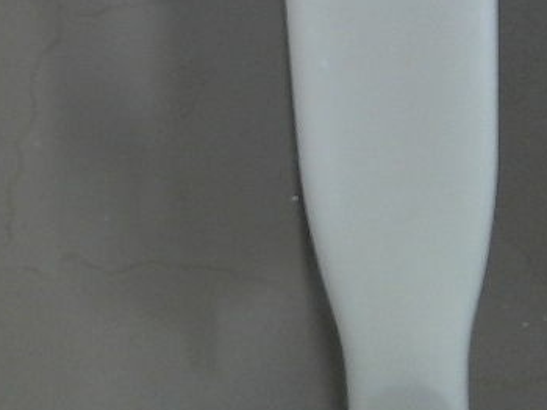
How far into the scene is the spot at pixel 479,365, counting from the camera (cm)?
20.1 cm.
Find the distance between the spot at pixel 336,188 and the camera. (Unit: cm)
14.2 cm.
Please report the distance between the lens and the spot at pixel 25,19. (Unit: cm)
19.3 cm.
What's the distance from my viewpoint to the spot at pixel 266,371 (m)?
0.209 m.
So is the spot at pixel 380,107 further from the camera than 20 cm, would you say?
No.
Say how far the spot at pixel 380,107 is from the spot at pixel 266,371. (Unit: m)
0.101 m.
